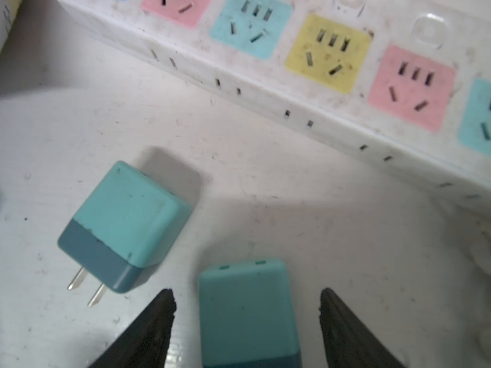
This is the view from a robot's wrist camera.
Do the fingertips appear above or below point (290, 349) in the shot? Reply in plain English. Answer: The fingertips appear above point (290, 349) in the shot.
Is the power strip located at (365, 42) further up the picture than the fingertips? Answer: Yes.
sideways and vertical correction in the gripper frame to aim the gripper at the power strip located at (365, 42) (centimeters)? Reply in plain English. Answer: Aligning the claw with the power strip located at (365, 42) in the tool frame takes 6.0 centimeters to the right and 9.9 centimeters up.
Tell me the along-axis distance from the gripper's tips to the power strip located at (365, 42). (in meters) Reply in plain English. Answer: The approach depth from the fingertips to the power strip located at (365, 42) is about 0.058 meters.
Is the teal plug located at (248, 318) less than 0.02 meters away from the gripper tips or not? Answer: yes
